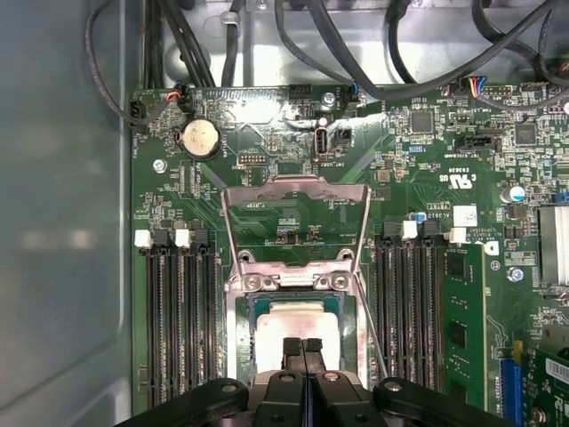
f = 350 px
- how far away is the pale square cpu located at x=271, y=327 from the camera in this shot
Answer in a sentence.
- From the lens, the pale square cpu located at x=271, y=327 is about 18.3 cm away.
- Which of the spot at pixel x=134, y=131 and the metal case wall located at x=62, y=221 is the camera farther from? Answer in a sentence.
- Of the spot at pixel x=134, y=131 and the metal case wall located at x=62, y=221, the one with the larger depth is the spot at pixel x=134, y=131.
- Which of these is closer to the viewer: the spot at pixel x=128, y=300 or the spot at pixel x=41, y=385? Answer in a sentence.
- Between the spot at pixel x=41, y=385 and the spot at pixel x=128, y=300, the nearer to the camera turns out to be the spot at pixel x=41, y=385.
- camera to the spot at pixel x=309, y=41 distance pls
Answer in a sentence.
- The spot at pixel x=309, y=41 has a depth from the camera of 21.2 cm.
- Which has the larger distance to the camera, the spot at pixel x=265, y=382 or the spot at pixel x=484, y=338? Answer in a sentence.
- Comparing the spot at pixel x=265, y=382 with the spot at pixel x=484, y=338, the object at greater depth is the spot at pixel x=484, y=338.
